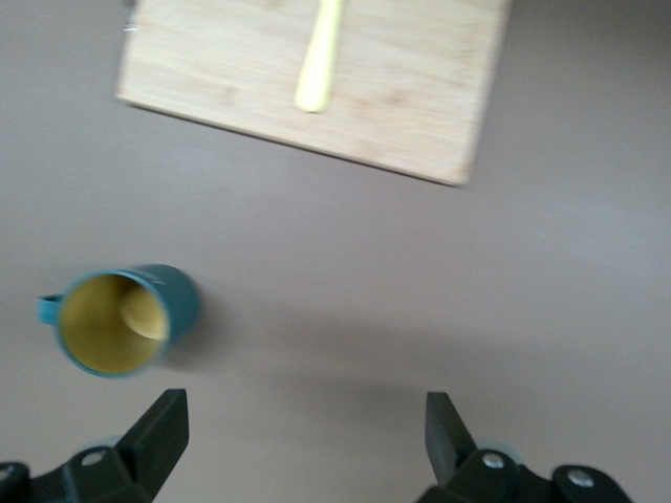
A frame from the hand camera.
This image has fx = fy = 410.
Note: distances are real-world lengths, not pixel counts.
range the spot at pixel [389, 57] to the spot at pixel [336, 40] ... 5.3 centimetres
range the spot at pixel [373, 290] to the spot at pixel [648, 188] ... 30.8 centimetres
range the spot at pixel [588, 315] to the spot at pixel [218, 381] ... 39.0 centimetres
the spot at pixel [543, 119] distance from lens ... 41.1 centimetres
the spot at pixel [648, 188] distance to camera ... 42.1 centimetres
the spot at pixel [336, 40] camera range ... 38.2 centimetres
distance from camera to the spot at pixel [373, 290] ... 41.0 centimetres
